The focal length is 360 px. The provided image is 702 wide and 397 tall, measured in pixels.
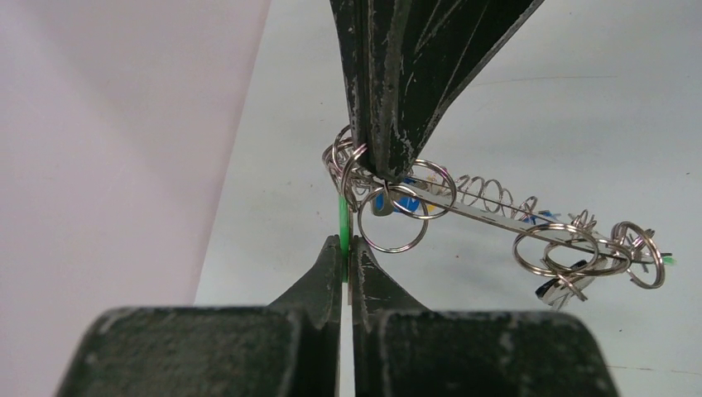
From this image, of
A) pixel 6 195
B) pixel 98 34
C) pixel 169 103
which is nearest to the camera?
pixel 6 195

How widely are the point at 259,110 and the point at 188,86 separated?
5.04 inches

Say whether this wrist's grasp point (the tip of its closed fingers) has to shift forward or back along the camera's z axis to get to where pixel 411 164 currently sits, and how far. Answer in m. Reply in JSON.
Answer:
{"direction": "back", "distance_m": 0.037}

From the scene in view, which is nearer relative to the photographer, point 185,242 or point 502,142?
point 502,142

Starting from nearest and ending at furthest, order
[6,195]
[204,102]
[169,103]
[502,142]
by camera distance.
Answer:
[502,142]
[6,195]
[169,103]
[204,102]

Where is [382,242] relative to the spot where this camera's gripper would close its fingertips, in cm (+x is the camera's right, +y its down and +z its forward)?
(3.7, 3.6, 29.9)

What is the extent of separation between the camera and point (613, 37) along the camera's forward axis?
0.332 meters

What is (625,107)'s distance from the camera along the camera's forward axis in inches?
12.45

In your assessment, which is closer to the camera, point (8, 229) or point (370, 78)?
point (370, 78)

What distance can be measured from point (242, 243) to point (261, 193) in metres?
0.096

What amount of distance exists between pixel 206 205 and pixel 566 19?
63.3 cm

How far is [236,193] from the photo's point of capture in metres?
0.667

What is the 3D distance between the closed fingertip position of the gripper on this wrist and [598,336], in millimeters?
275

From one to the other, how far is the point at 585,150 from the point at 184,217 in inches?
24.87

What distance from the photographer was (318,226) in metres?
0.522

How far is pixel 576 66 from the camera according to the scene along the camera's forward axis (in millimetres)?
347

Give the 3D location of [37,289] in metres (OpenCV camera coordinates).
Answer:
(-0.462, 0.132, 0.516)

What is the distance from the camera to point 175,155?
0.632 m

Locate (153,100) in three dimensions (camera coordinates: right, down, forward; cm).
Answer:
(-33.5, -16.5, 59.2)

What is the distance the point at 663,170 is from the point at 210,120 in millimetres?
660

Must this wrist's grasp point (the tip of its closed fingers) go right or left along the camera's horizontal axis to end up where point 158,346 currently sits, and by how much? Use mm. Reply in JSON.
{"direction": "left", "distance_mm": 16}

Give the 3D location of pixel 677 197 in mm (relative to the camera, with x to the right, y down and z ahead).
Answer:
(261, -1, 284)

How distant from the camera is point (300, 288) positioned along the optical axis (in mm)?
91

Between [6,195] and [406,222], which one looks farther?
[6,195]

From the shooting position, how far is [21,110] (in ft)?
1.557

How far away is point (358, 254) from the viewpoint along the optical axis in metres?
0.120

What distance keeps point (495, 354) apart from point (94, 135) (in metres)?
0.660
